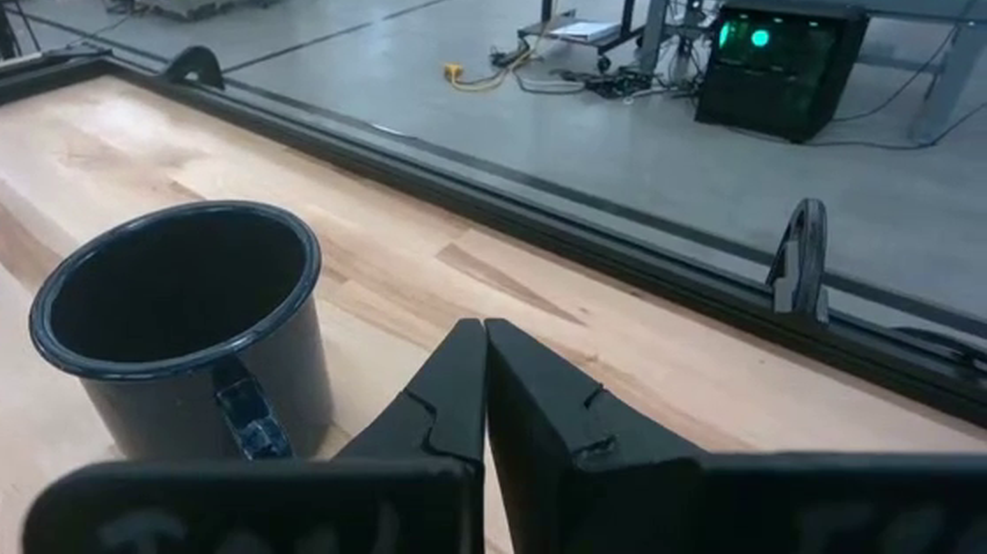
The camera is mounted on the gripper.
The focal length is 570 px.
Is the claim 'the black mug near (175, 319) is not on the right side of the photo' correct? yes
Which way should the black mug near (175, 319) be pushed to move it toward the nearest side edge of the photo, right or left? left
